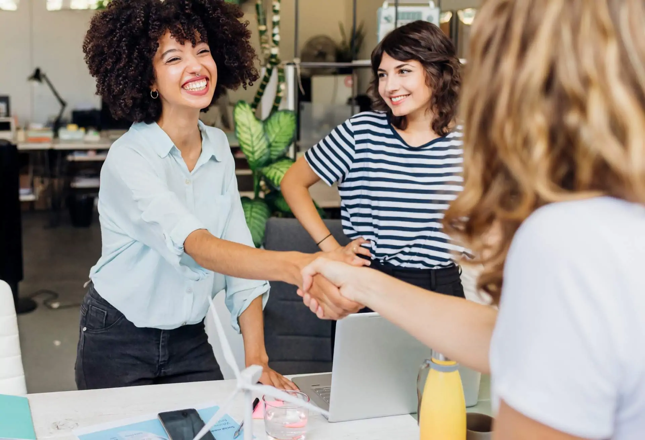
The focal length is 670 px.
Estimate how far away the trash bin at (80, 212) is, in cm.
484.8
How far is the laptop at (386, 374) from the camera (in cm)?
137.6
